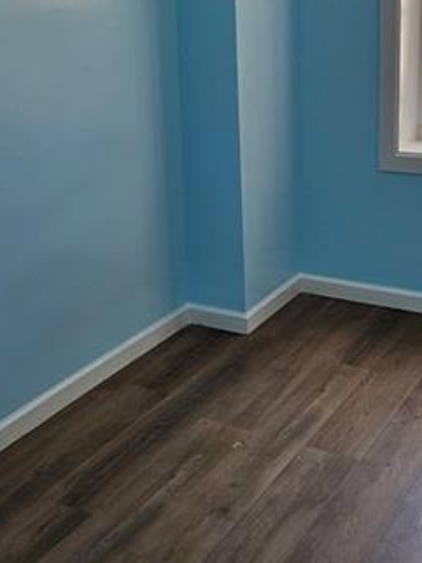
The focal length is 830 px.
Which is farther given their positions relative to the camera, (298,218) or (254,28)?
(298,218)

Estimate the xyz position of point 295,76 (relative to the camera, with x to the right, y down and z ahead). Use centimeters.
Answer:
(34, -83, 327)

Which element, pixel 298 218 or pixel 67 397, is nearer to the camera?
pixel 67 397

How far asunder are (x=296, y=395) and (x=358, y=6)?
1.48 metres

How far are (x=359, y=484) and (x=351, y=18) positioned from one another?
5.71 feet

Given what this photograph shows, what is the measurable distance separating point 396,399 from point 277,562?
85cm

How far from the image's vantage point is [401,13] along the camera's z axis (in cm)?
300

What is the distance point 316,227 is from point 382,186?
1.15 ft

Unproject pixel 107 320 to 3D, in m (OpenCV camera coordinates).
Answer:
(-0.35, 0.12, 2.92)

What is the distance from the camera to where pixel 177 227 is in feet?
10.4

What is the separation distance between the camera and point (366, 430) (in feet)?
8.52

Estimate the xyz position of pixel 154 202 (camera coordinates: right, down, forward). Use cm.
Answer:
(-20, -29, 303)

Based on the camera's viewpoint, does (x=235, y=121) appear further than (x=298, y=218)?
No

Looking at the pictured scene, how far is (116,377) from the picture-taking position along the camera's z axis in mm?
2963

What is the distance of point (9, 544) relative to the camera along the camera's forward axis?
7.22ft

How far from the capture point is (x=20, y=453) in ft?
8.41

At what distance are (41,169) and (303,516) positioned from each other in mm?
1235

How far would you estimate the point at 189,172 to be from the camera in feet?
10.2

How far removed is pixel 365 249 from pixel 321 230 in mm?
202

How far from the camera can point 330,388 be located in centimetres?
284

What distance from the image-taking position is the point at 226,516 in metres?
2.26
